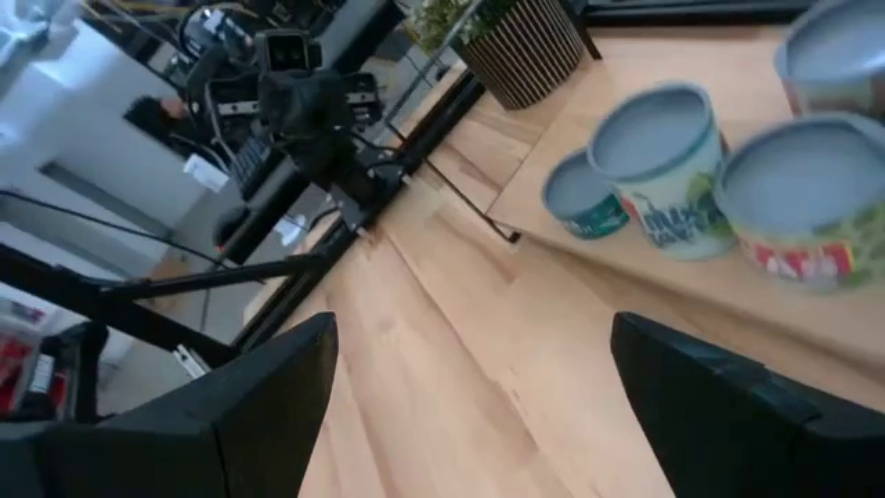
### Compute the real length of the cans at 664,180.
Estimated 3.9 inches.

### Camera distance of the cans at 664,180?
Looks like 8.8 inches.

